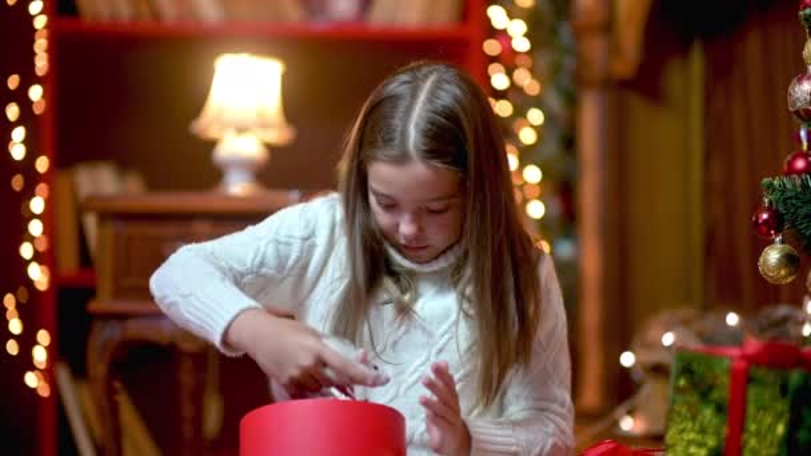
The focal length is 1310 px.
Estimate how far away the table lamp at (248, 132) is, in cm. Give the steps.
Edges: (242, 53), (242, 195)
Physical size ≈ 29.6 cm
Size in pixels = 195 − 53 = 142 px
Depth = focal length × physical size / size in pixels = 1310 × 29.6 / 142 = 273.1 cm
